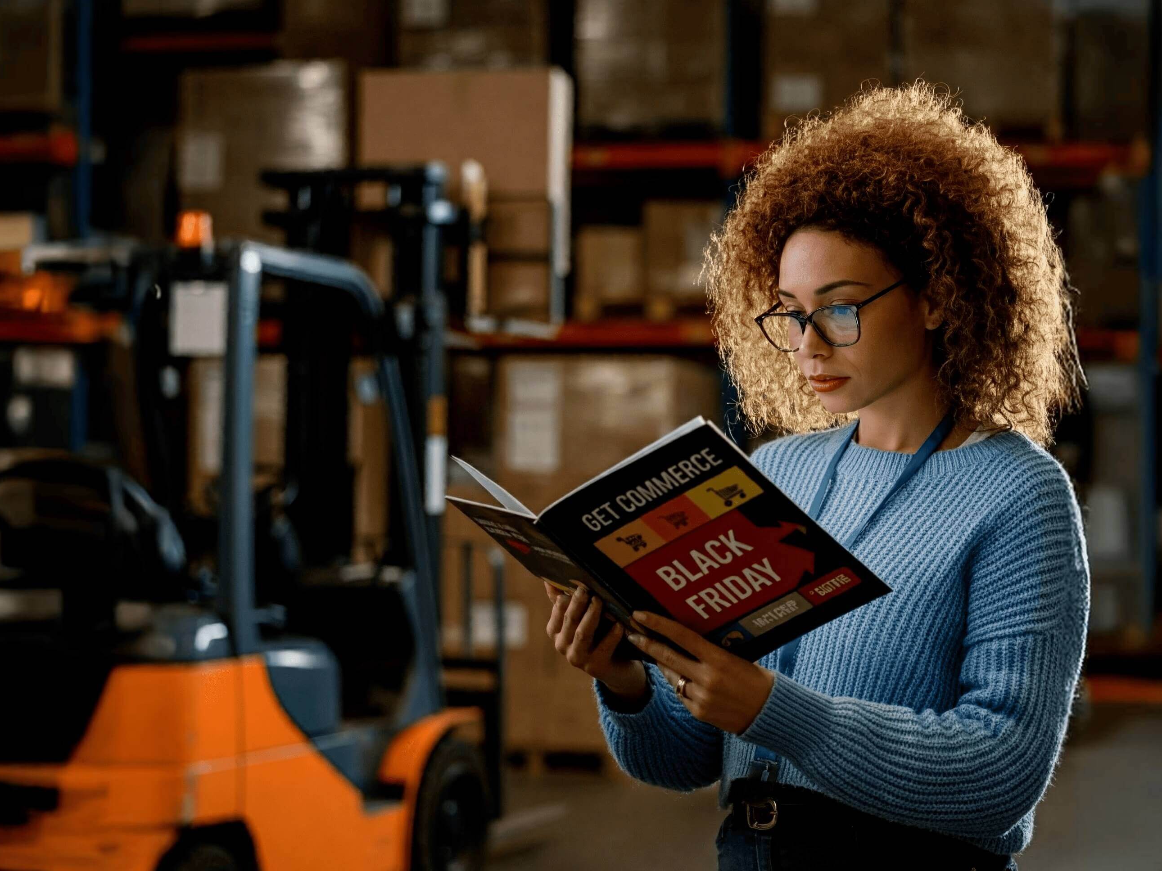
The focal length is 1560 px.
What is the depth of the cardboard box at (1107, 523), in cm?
743.8
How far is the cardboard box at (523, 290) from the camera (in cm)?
603.5
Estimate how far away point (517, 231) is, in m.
6.02
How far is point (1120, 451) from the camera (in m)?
7.54
